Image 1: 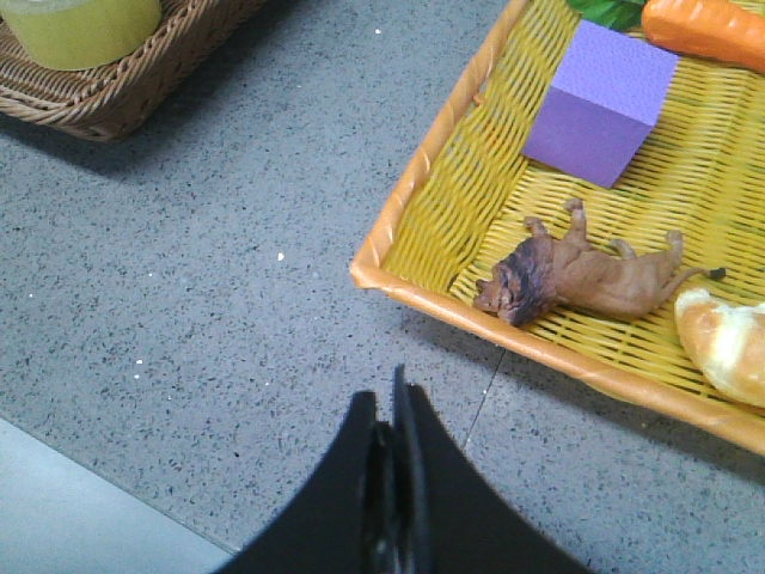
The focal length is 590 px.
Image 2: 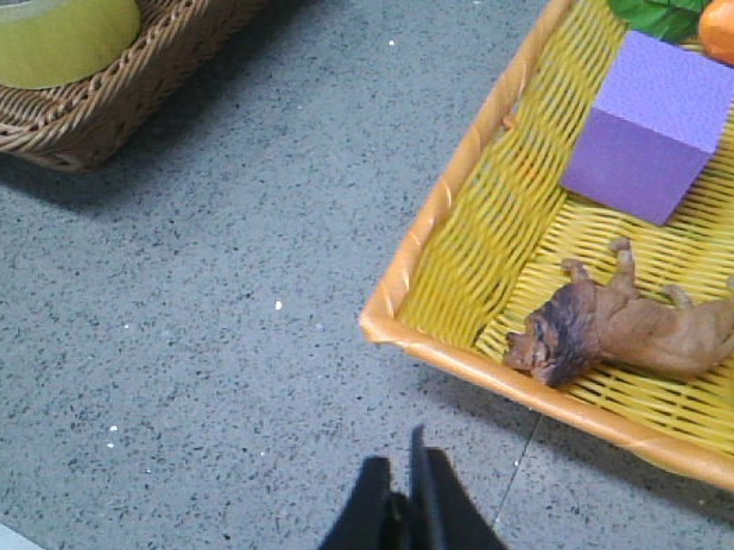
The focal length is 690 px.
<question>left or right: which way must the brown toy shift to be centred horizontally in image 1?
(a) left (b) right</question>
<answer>(a) left</answer>
